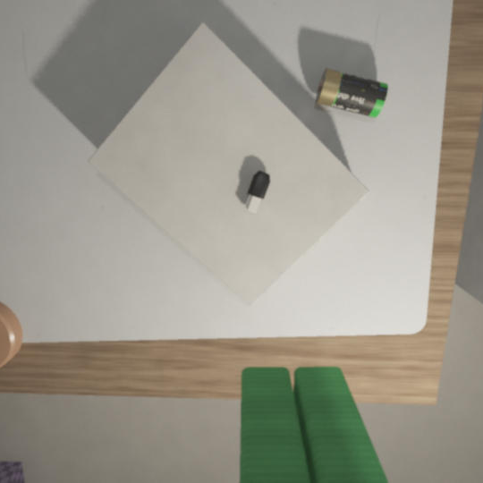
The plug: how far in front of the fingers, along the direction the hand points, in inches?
Looks like 11.3 in.

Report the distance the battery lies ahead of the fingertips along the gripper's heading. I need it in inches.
About 12.6 in along the axis.

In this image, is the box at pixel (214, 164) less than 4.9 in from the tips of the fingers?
no

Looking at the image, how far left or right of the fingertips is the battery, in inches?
3.5 in to the right.

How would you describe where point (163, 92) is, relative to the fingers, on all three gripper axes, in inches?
The move is 3.3 in to the left, 3.9 in up and 11.9 in forward.

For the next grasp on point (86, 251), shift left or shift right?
I'm going with left.

